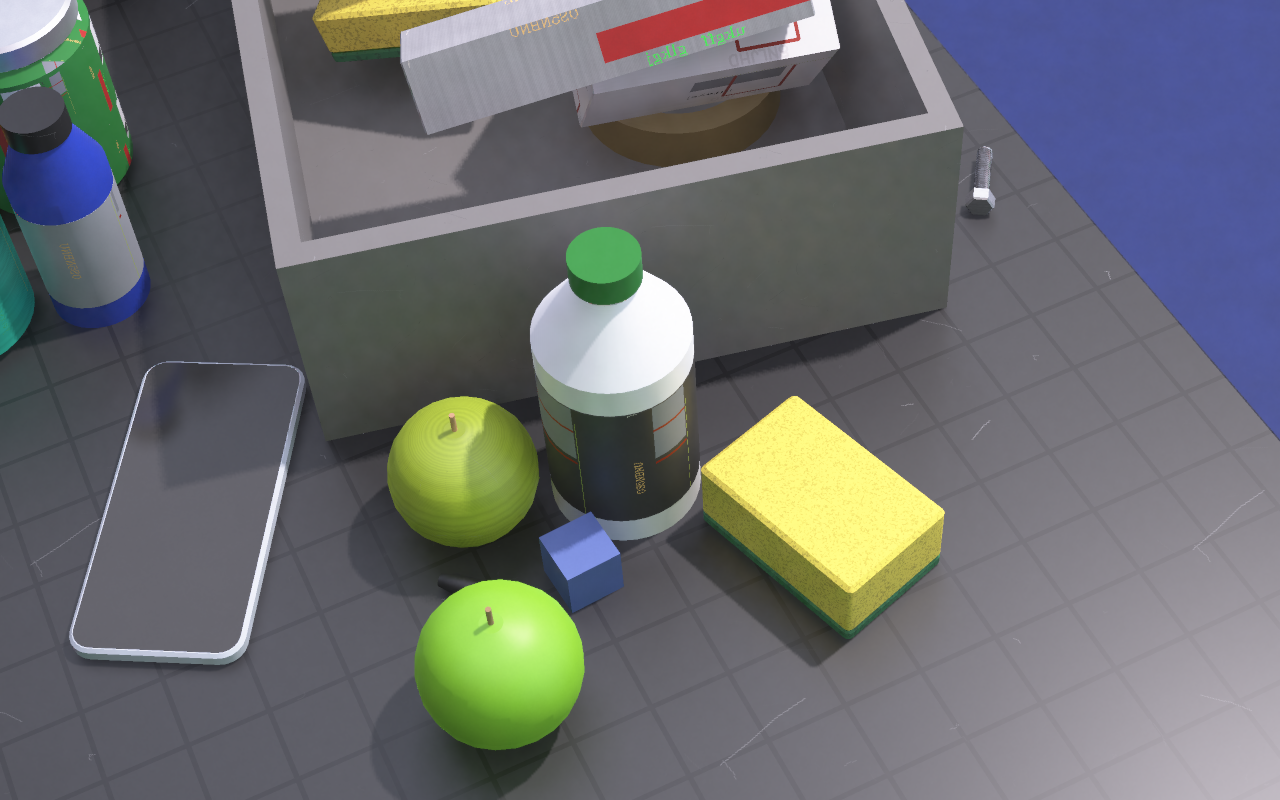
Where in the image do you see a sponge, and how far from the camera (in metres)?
[822, 516], 0.874 metres

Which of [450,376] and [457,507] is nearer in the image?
[457,507]

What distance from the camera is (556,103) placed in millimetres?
1088

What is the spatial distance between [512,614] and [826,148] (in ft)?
0.798

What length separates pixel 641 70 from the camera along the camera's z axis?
0.966 metres

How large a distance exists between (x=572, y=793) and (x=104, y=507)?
26.3 cm

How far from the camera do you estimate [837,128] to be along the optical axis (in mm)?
1065

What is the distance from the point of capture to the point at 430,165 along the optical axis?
1.065 meters

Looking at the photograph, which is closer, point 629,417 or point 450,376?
point 629,417

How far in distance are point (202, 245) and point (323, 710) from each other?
0.282m

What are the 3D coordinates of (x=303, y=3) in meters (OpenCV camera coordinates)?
(-0.186, -0.219, 1.147)

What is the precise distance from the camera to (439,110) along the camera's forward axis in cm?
94.0

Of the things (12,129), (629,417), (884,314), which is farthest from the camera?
(884,314)

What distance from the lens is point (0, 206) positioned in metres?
1.056

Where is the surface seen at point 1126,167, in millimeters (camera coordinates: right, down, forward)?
(491, -235, 2097)

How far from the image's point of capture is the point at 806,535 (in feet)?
2.849

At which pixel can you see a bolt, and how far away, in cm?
[981,191], 102.0 cm

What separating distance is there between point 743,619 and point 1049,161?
1317mm

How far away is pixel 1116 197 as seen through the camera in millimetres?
2073
